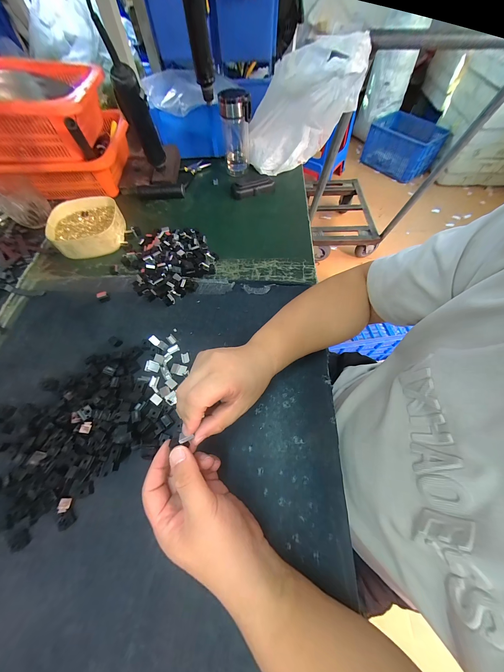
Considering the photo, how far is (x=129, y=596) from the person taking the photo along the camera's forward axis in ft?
0.817

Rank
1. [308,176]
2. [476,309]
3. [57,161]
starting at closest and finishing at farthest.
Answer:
1. [476,309]
2. [57,161]
3. [308,176]

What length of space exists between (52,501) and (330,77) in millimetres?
835

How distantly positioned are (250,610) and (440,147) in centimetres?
275.6

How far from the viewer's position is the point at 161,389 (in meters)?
0.346

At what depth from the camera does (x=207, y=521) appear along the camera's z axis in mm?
194

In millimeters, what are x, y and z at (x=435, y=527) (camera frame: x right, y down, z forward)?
(168, 175, 210)

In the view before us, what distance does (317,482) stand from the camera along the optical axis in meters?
0.289

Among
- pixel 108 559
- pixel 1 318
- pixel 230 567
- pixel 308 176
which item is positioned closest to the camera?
pixel 230 567

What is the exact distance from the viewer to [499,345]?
0.191m

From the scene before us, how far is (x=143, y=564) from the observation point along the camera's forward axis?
0.863ft

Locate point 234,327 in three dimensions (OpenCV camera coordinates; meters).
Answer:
(-0.029, -0.015, 0.396)

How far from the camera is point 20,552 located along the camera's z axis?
0.266 m

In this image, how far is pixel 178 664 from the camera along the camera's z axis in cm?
22.3

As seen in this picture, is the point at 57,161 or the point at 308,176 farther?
the point at 308,176

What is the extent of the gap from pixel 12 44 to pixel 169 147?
1.672ft

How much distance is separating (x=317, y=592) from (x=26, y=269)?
711 millimetres

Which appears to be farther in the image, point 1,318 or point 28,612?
point 1,318

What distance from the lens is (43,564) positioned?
26.2cm

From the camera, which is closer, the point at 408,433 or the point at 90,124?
the point at 408,433

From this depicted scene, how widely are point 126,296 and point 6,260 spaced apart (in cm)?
27.7

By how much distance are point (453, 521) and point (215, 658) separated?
264mm

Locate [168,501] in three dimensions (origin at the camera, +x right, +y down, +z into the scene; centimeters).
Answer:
(-8.1, 16.1, 22.3)
